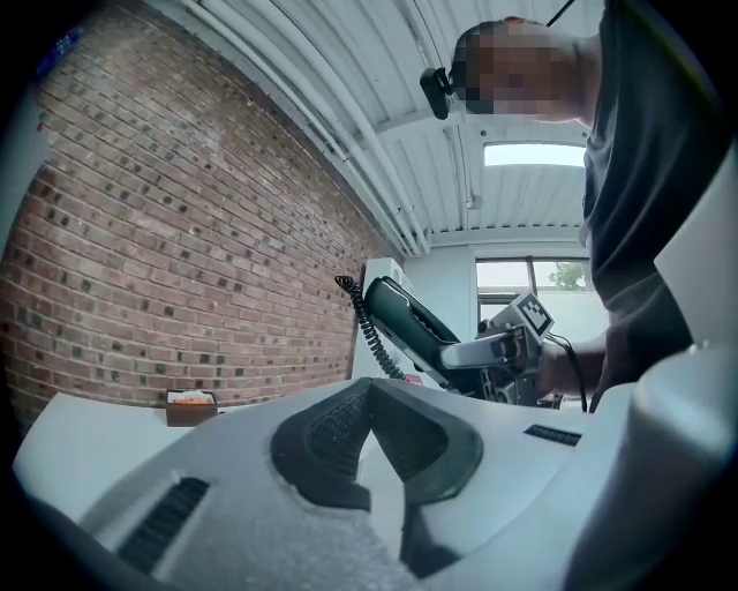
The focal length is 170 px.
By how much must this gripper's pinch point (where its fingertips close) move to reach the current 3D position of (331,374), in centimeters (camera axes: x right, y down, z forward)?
(-30.4, 61.8, 121.0)

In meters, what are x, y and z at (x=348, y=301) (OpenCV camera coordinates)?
(-0.171, 0.088, 1.540)

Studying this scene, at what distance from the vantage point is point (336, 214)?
1388mm

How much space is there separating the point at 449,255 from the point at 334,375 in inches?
94.12

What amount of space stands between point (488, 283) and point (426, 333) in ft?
9.75

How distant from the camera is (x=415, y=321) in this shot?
7.68 inches

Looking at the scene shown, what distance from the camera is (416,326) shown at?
0.19 m

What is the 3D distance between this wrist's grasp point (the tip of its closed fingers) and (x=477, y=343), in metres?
0.13

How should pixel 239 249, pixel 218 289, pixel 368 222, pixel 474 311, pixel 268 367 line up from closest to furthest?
pixel 218 289
pixel 239 249
pixel 268 367
pixel 368 222
pixel 474 311

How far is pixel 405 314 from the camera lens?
0.20 metres

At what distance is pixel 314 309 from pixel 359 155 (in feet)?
4.10

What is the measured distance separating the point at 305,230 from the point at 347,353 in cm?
108.7

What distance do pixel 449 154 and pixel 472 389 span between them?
2.05m

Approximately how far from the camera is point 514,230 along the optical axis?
2137mm

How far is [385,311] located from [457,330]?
243.6 cm

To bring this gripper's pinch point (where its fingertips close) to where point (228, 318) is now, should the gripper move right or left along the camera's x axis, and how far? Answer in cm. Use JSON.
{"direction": "left", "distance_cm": 66.5}

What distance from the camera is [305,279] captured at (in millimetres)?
1112

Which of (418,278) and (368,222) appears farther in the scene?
(418,278)

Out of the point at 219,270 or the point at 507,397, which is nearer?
the point at 507,397

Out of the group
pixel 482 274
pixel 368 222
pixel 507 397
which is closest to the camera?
pixel 507 397

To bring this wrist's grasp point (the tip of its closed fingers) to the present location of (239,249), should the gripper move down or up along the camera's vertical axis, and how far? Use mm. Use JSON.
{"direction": "up", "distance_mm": 261}

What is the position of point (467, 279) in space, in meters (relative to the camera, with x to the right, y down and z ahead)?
(1.488, -0.180, 2.397)

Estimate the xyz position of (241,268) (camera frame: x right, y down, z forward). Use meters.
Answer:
(-0.625, -0.117, 0.748)

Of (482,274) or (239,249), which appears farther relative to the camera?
(482,274)

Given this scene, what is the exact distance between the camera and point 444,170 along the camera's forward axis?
158.8 cm

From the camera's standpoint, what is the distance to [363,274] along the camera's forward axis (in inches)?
70.12

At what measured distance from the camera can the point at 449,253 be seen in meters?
2.63
